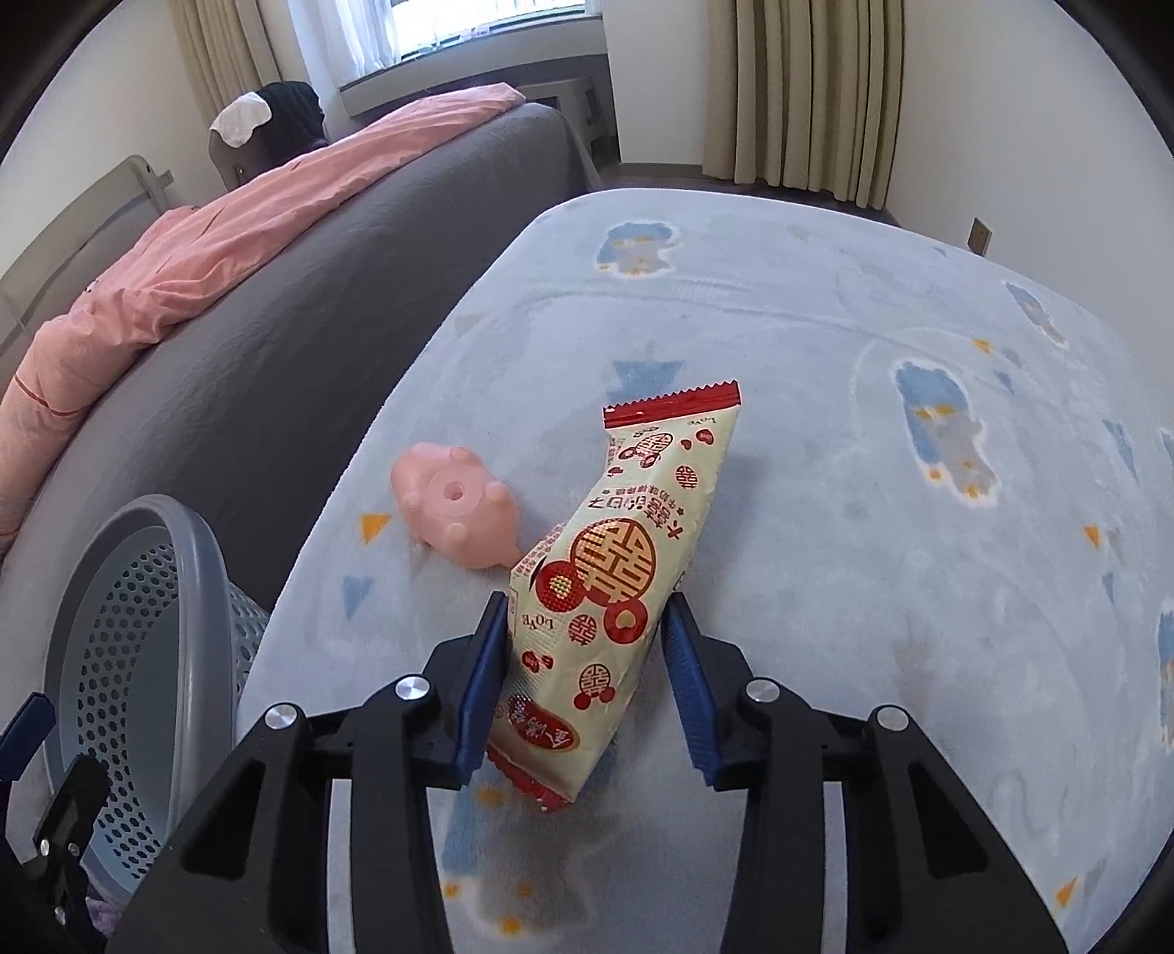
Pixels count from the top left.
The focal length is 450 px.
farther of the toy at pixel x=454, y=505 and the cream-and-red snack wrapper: toy
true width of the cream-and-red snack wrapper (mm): 35
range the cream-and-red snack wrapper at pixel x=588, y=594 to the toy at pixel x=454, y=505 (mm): 56
